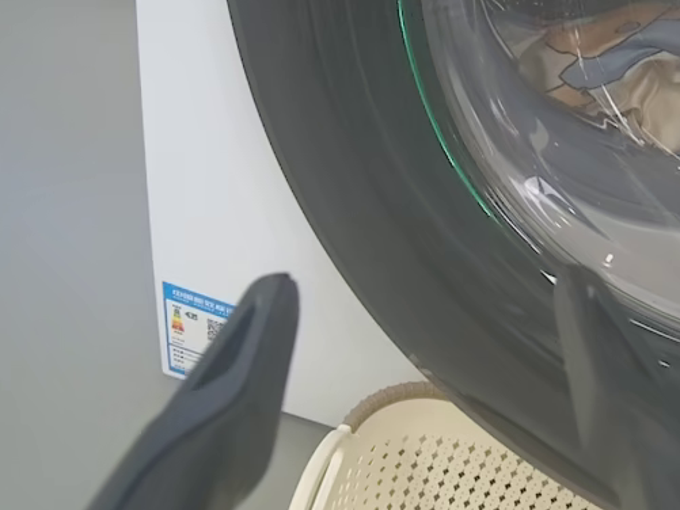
### quick q: pixel (120, 181) farther from cam than the clothes at (630, 68)?
yep

### Is pixel (402, 407) nearer the camera than pixel (291, 441), or is it the reverse?
pixel (402, 407)

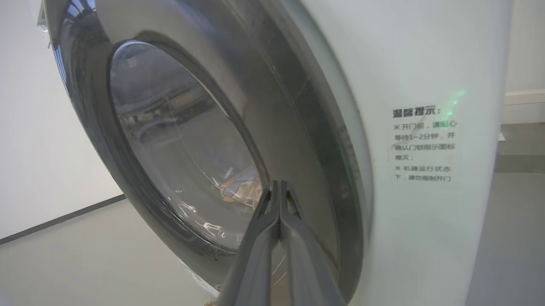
### quick q: pixel (79, 256) farther from cam than pixel (114, 276)?
yep

